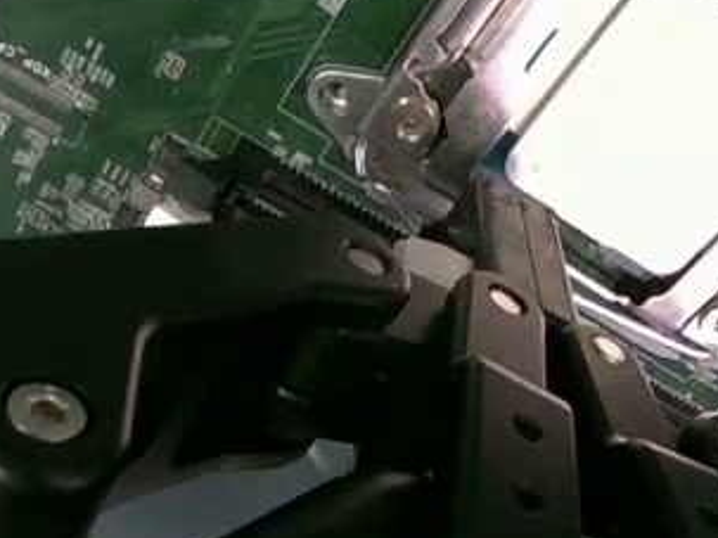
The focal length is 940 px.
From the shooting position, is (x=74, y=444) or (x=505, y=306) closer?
(x=74, y=444)

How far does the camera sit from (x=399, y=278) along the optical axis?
11.7 cm

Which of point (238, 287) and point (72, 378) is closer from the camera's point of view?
point (72, 378)

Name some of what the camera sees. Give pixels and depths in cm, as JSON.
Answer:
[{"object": "cpu", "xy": [678, 105], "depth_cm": 14.8}, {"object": "hinge bracket", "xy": [418, 95], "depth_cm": 15.5}]

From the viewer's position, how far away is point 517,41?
0.147m

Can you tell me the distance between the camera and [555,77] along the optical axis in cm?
14.9

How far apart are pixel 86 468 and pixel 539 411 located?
1.85 inches

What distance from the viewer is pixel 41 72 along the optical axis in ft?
0.545

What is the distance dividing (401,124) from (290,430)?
2.58 inches

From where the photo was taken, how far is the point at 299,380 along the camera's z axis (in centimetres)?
10.9

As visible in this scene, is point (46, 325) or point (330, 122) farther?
point (330, 122)

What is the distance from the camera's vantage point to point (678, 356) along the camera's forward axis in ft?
0.595

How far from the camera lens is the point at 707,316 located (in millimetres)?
170

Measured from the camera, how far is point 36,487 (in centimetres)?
7.0

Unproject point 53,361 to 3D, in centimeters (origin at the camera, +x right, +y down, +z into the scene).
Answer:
(-2.5, 0.8, 8.0)

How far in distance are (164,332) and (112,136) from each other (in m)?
0.089

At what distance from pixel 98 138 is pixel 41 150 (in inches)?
0.45

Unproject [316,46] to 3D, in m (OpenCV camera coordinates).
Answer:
(-0.007, -0.037, 0.158)
